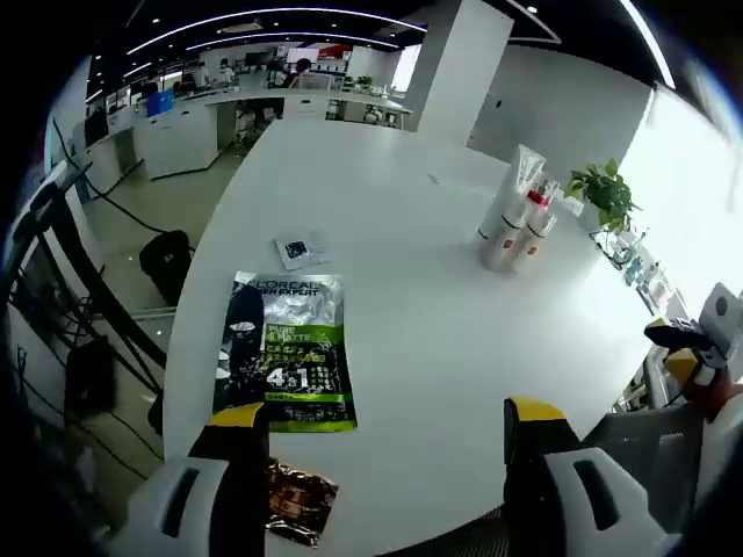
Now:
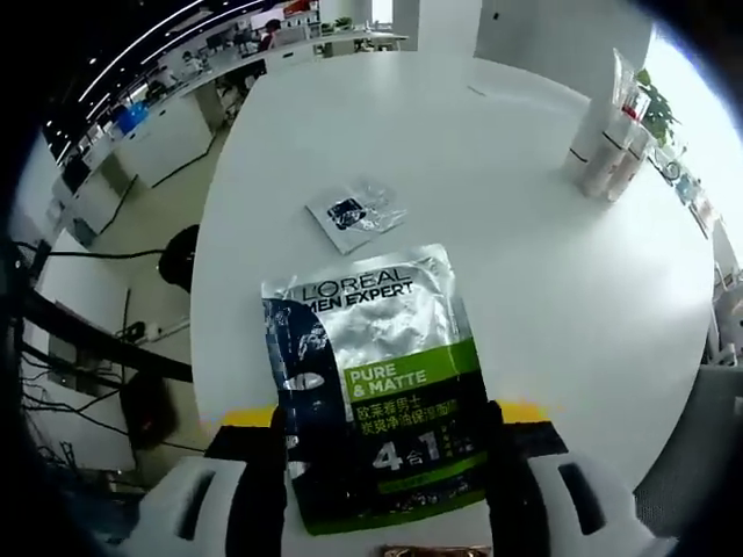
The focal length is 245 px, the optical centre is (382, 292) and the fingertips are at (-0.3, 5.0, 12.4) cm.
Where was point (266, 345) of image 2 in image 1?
[228, 304]
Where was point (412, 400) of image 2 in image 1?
[299, 348]
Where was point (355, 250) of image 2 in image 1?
[294, 270]
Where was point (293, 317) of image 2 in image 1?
[248, 293]
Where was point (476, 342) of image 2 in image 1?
[345, 330]
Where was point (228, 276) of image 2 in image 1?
[217, 264]
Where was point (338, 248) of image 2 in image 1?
[285, 267]
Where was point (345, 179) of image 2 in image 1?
[304, 227]
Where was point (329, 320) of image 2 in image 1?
[267, 299]
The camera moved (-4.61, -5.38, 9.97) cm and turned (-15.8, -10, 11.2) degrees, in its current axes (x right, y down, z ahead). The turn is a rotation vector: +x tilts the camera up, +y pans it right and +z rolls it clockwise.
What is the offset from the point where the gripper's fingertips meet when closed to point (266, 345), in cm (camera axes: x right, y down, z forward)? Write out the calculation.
Same point in image 1: (228, 304)
Lens distortion: too large to triangulate
Estimated depth ≈ 13.1 cm
Right of the camera ≈ -6.9 cm
Down from the camera ≈ 3.1 cm
Offset = (right, down, depth) − fingertips = (-6.9, 3.1, 13.1) − (-0.3, 5.0, 12.4) = (-6.6, -1.9, 0.7) cm
Would closing now pinch that exact spot? no
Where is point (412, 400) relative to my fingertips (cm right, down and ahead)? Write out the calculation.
Same point in image 1: (299, 348)
Lens distortion: small
Corrected for the turn = (299, 348) rotated by (15.8, 10, -11.2) degrees = (351, 289)
Shift in y = 289 − 400 = -111 px
Pixels from centre = 289 − 292 = -3 px
Depth = (focal length × move down − pixels from centre × move ahead) / shift = (245 × (-5.38) − (-3) × 9.97) / (-111) = (-1318.1 − (-29.91)) / (-111) = -1288.19 / (-111) = 11.6 cm
Right of the camera ≈ 1.5 cm
Down from the camera ≈ 5.5 cm
Offset = (right, down, depth) − fingertips = (1.5, 5.5, 11.6) − (-0.3, 5.0, 12.4) = (1.8, 0.5, -0.8) cm
Would closing now pinch that exact spot? yes
